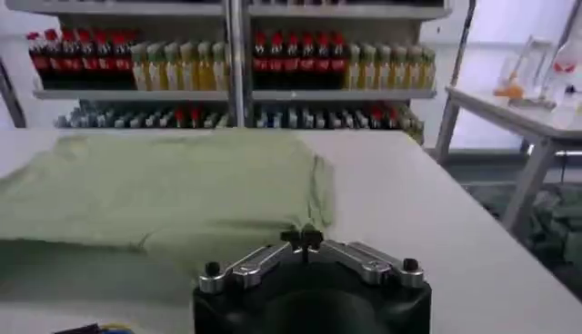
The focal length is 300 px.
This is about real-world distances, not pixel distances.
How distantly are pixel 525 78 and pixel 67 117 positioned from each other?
6.780 ft

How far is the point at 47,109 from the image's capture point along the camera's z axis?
199.0 centimetres

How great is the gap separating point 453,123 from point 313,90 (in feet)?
2.11

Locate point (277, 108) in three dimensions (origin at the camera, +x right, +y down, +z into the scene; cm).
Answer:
(-9.2, -35.1, 164.2)

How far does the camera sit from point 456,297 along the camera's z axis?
1.036 ft

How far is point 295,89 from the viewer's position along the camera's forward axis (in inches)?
55.68

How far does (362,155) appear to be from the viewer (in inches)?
25.06

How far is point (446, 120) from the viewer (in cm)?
133.7

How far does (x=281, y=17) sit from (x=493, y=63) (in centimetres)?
150.9

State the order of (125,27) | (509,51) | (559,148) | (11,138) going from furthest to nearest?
(509,51), (125,27), (559,148), (11,138)

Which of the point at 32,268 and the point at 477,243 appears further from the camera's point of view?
the point at 477,243

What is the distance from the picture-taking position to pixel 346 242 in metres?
0.39

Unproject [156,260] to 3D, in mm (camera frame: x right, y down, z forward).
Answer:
(-162, 103, 351)

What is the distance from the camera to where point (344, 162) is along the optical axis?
0.60 metres

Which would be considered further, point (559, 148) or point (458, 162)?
point (458, 162)

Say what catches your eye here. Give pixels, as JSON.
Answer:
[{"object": "shirt", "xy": [174, 187]}]

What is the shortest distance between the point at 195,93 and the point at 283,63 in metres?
0.43

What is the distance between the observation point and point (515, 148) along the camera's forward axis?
239.4cm
